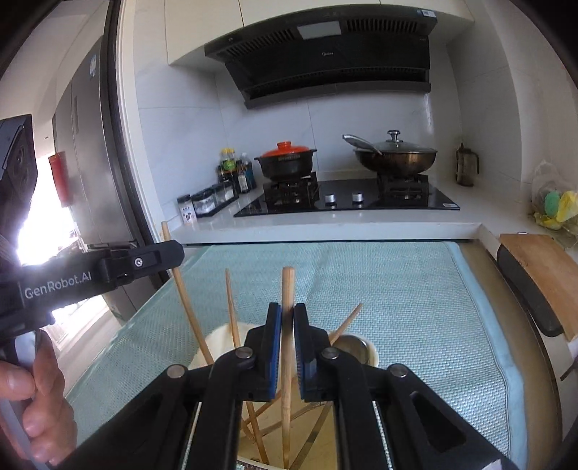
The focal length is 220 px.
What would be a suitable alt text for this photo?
A black robotic gripper reaches towards thin sticks standing in a container in a kitchen.
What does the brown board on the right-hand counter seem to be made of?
Wood
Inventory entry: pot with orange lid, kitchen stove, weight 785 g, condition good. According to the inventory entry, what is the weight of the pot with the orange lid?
The pot's listed weight is 785 g.
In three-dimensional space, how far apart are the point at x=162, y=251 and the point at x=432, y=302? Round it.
42cm.
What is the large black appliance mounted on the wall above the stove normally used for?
Extracting smoke and cooking fumes
